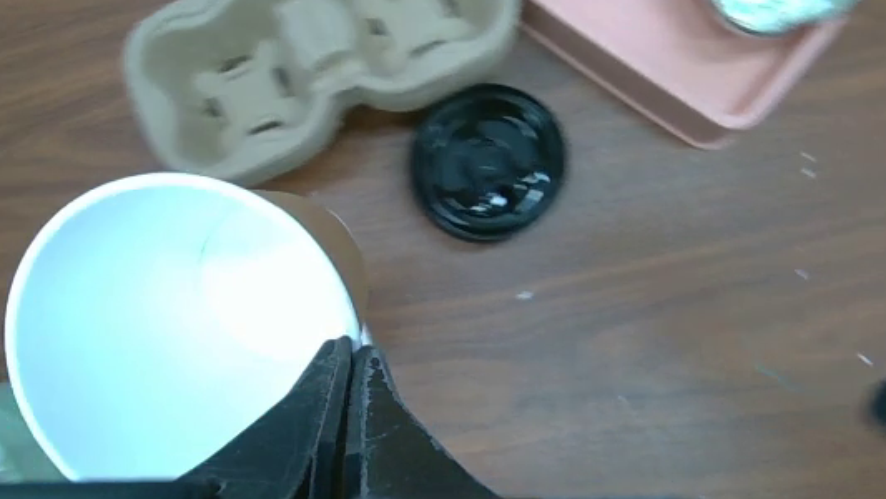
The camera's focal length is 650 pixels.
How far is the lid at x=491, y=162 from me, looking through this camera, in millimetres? It's roughly 387 mm from the lens.
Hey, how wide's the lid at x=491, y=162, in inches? 3.7 in wide.
